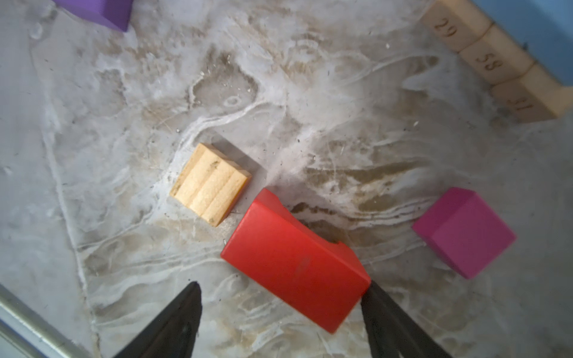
What's the offset between my fingertips and the magenta cube at (464, 231), per axis of my own frame? -> 8.8 cm to the right, 2.3 cm up and 1.2 cm forward
Would you need to slide right to line up with the purple cube at (108, 12)? -> no
From the wrist camera view, is the bare wood cube at (212, 182) on the gripper's left side? -> yes
which way in the cam pic up or down so the jaws face the bare wood cube at (212, 182) -> up
